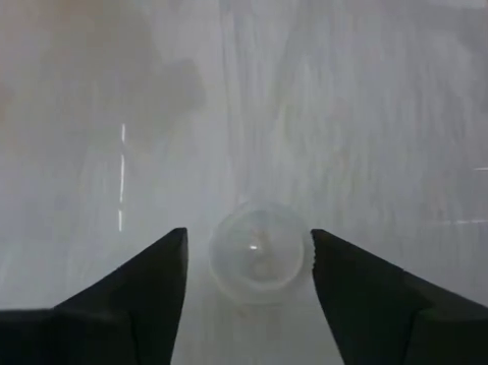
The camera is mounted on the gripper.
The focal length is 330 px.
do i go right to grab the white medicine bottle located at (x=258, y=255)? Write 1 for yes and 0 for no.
1

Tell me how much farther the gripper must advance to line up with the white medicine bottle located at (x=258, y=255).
Roughly 61 mm

